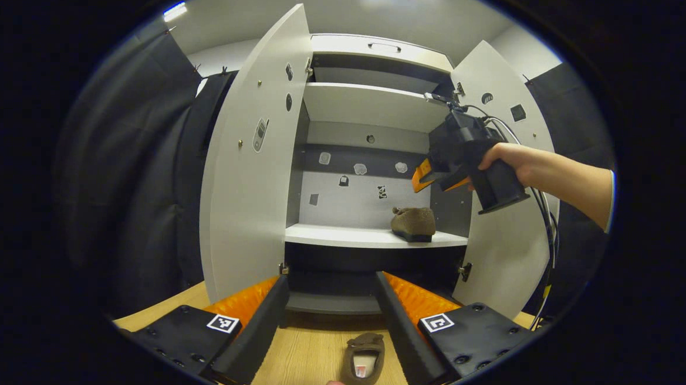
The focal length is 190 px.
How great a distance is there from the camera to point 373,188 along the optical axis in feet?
2.555

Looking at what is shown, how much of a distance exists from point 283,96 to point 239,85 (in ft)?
0.598

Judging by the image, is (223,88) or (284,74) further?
(223,88)

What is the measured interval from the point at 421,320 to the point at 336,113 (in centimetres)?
77.3

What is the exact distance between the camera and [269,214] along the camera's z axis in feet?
1.051

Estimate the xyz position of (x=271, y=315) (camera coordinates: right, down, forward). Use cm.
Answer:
(-4.6, 9.4, 9.3)

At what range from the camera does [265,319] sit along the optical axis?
0.081 metres

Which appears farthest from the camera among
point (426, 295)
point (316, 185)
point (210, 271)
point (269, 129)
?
point (316, 185)

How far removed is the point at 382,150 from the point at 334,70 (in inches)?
17.69

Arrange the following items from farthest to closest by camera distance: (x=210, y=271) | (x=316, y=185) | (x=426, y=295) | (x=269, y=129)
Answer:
(x=316, y=185) → (x=269, y=129) → (x=210, y=271) → (x=426, y=295)

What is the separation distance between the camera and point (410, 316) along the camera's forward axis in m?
0.081

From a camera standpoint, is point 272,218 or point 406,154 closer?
point 272,218

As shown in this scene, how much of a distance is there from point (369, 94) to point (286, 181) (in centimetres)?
41.9

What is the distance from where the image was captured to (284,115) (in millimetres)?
356

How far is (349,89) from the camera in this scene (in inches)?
20.31

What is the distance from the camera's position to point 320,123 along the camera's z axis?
77.0cm

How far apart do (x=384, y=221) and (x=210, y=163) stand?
2.364 feet

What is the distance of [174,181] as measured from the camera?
712mm

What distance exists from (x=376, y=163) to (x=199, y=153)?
95.1cm

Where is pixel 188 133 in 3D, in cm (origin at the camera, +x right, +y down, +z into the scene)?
(-92.9, -41.2, 79.4)

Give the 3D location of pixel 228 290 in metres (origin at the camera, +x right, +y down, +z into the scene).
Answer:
(-0.131, 0.132, 0.161)

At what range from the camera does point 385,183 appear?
78.4cm

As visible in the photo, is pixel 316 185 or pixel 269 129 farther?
pixel 316 185
